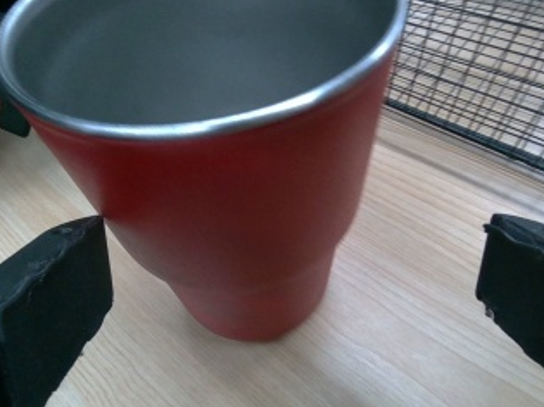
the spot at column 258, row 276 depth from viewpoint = 10 cm
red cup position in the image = column 234, row 204
